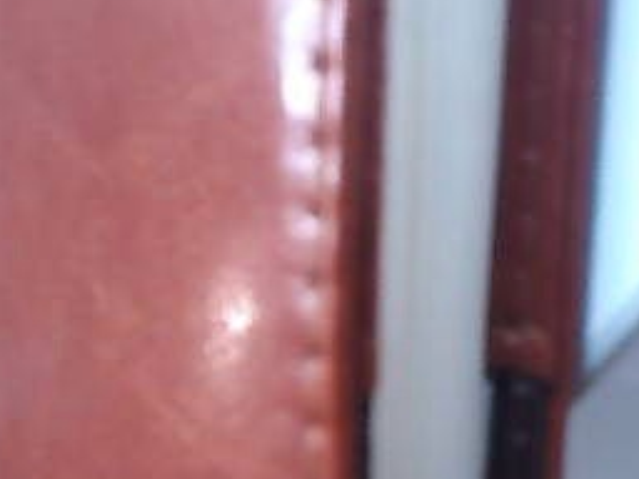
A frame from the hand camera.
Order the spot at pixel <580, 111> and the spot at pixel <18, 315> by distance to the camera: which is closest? The spot at pixel <580, 111>
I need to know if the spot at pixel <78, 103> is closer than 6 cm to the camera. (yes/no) No
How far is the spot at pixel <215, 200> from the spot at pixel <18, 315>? Around 4.2 cm
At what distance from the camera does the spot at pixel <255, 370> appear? Around 7.5 cm
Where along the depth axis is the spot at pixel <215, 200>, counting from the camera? Around 7.9 cm
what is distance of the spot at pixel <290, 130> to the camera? Around 7.1 cm
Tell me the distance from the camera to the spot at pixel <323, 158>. Around 6.9 cm
